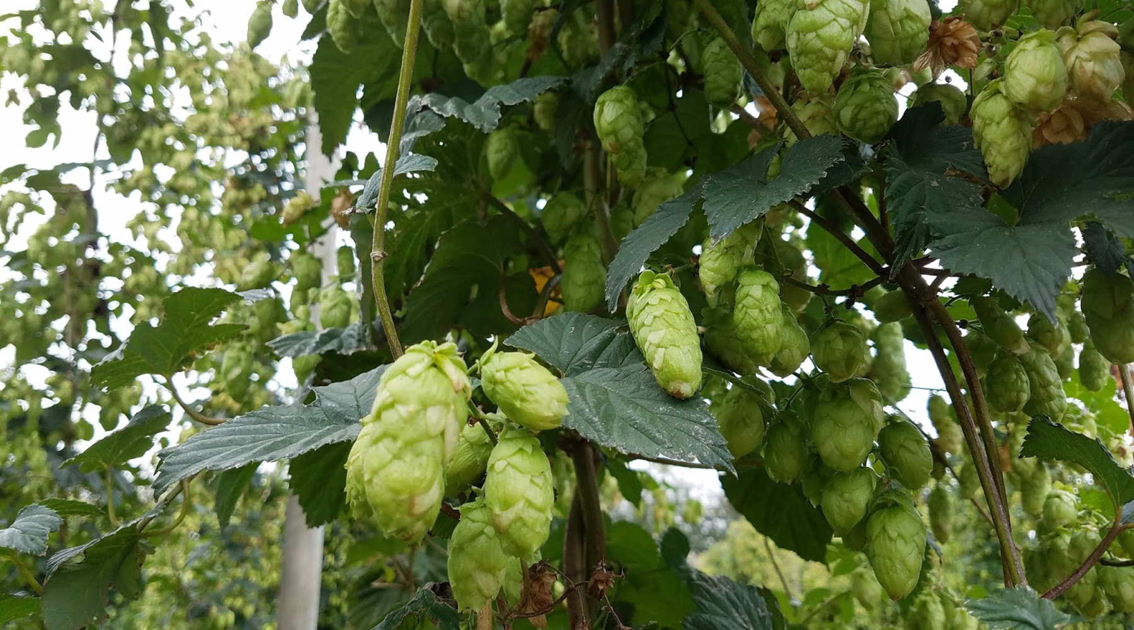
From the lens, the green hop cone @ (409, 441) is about 22.3 cm away.
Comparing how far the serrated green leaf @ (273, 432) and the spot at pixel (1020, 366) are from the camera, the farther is the spot at pixel (1020, 366).
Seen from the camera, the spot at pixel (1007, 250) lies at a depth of 28.8 cm.
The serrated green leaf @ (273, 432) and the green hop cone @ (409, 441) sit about 11.3 cm from each other.
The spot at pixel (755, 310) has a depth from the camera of 30.9 cm.
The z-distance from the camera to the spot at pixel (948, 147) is 33.0 cm.
